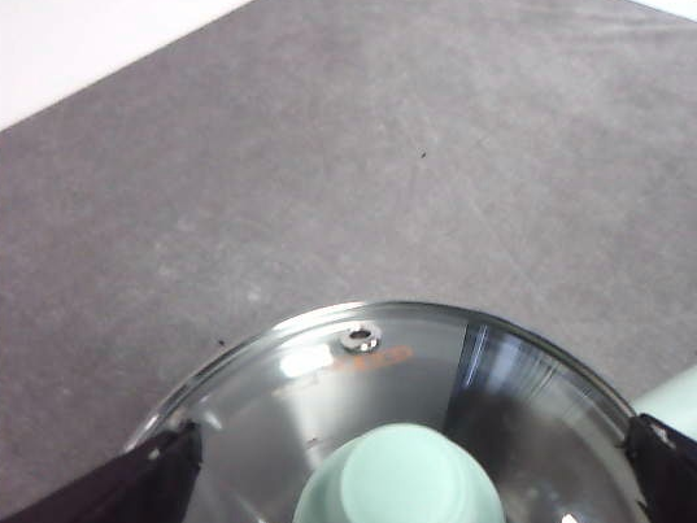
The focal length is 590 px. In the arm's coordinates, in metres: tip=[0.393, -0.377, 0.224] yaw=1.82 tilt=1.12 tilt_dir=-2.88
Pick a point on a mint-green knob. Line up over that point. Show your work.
Mint-green knob: at (399, 519)
Going straight down, the gripper lands at: (421, 442)
Gap right in the picture: about -0.005 m
Gap up in the picture: about -0.016 m
Picture right, in the arm's axes = (cos(yaw), sin(yaw)) = (cos(1.82), sin(1.82)) = (-0.247, 0.969)
Picture up, in the arm's axes = (-sin(yaw), cos(yaw)) = (-0.969, -0.247)
Move = gap right * picture right + gap up * picture up = -0.005 * (-0.247, 0.969) + (-0.016) * (-0.969, -0.247) = (0.017, -0.001) m
Target = tip + move = (0.393, -0.377) + (0.017, -0.001) = (0.410, -0.378) m
Distance to move = sqrt(0.017^2 + (-0.001)^2) = 0.017 m
Lined up before moving (within 0.02 m)? 0.017 < 0.02, so yes
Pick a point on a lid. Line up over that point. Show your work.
Lid: at (332, 374)
Going straight down, the gripper lands at: (421, 442)
Gap right in the picture: about -0.027 m
Gap up in the picture: about 0.042 m
Picture right, in the arm's axes = (cos(yaw), sin(yaw)) = (cos(1.82), sin(1.82)) = (-0.247, 0.969)
Picture up, in the arm's axes = (-sin(yaw), cos(yaw)) = (-0.969, -0.247)
Move = gap right * picture right + gap up * picture up = -0.027 * (-0.247, 0.969) + 0.042 * (-0.969, -0.247) = (-0.034, -0.037) m
Target = tip + move = (0.393, -0.377) + (-0.034, -0.037) = (0.359, -0.414) m
Distance to move = sqrt((-0.034)^2 + (-0.037)^2) = 0.050 m
Lined up before moving (within 0.02 m)? 0.050 >= 0.02, so no
